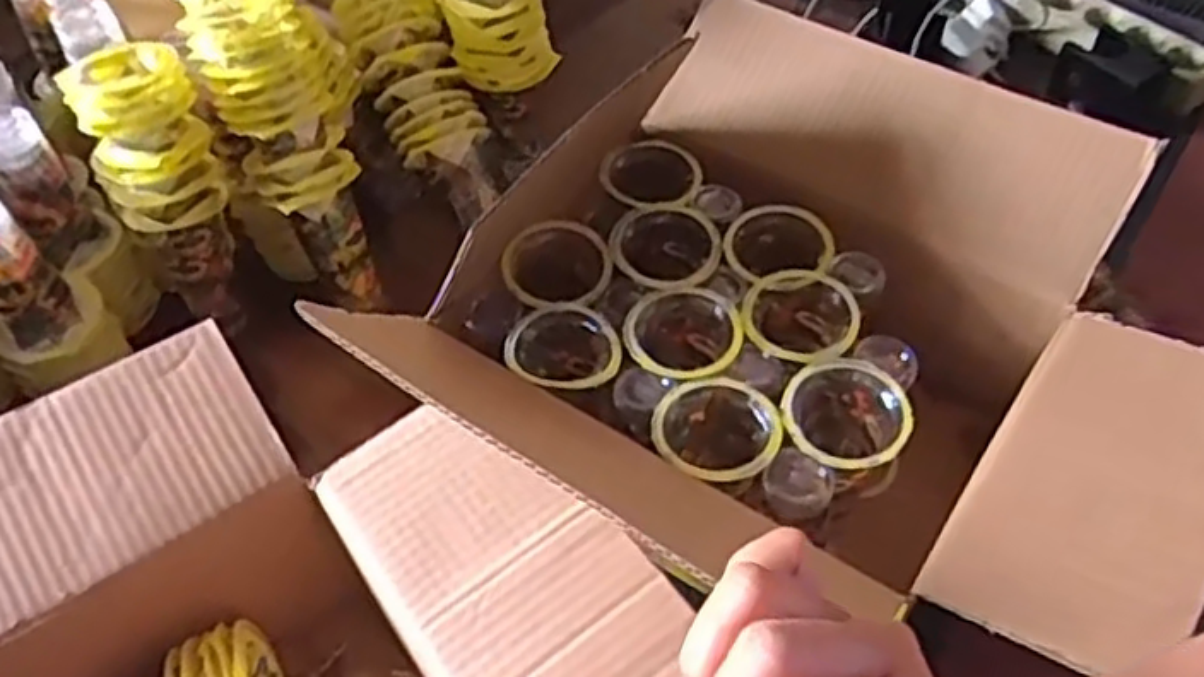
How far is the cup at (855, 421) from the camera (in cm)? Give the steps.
Opposite edges: (780, 412), (913, 412)
Physical size: about 8.0 cm
Apparent size = 913 - 780 = 133 px
Focal length: about 1010 px
Distance = focal length * physical size / apparent size = 1010 * 8.0 / 133 = 60.8 cm
